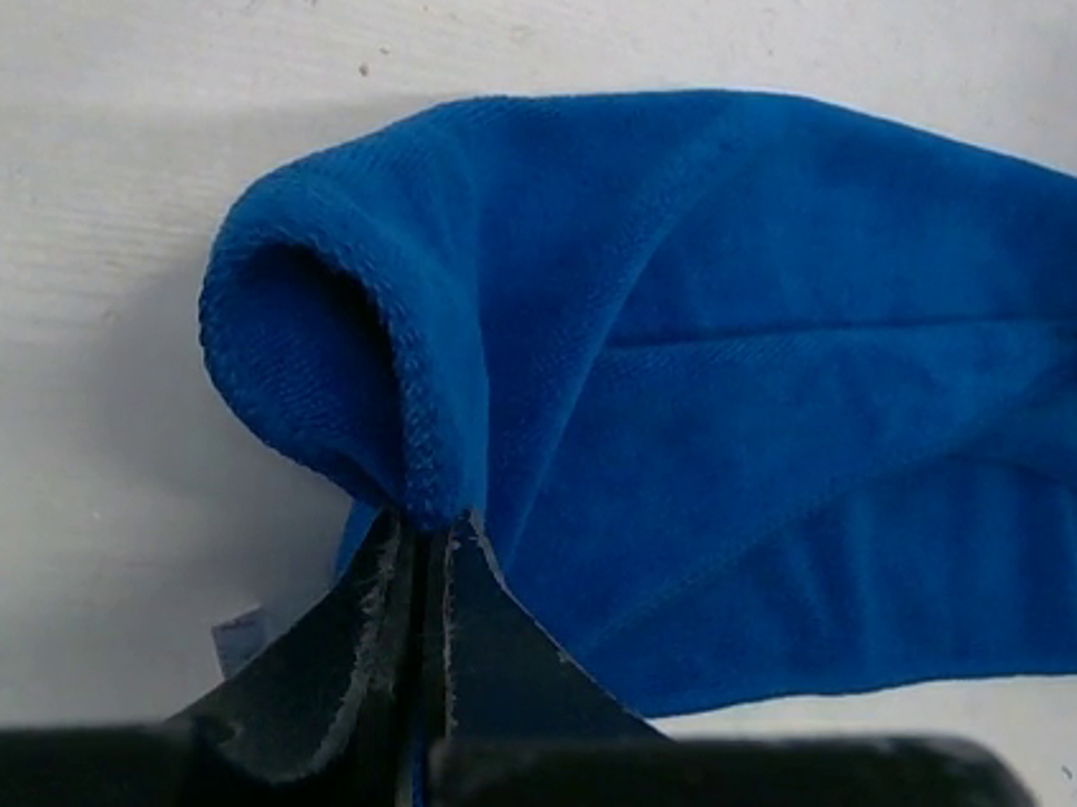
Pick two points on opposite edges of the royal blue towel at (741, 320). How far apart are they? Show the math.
Actual size ~ 14.4 cm
Opposite edges: (733, 96), (755, 699)
Apparent size = sqrt((755 - 733)**2 + (699 - 96)**2) = 603 px
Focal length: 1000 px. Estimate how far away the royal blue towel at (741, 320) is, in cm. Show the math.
Distance from the camera = focal length * actual size / apparent size = 1000 * 14.4 / 603 = 23.9 cm
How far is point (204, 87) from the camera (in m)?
0.194
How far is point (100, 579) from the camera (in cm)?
18.1
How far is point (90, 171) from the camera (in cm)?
18.4
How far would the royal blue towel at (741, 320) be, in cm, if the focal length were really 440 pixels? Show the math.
Distance from the camera = focal length * actual size / apparent size = 440 * 14.4 / 603 = 10.5 cm
